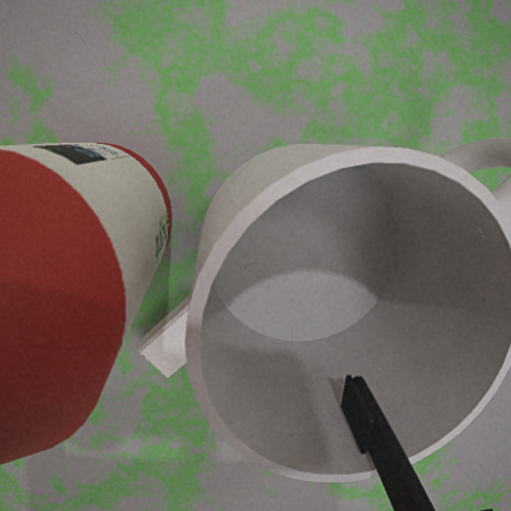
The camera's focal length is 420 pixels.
Query: pointing at the mug: required horizontal and vertical move
Use centimeters. Answer in a sentence.
Result: Translate 7.2 cm to the right and 1.2 cm up.
Query: left/right + up/down from the tool axis to point (83, 444)
Use centimeters. Tell me briefly.
Result: About 5.5 cm to the left and 7.1 cm down.
Query: Vertical misalignment, gripper frame, to point (182, 284): how much and which way in centimeters? Tell me briefly.
Result: 1.6 cm up.
Query: tool tip to the block, distance please
Use centimeters. Tell me briefly.
Result: About 4.1 cm straight-line.
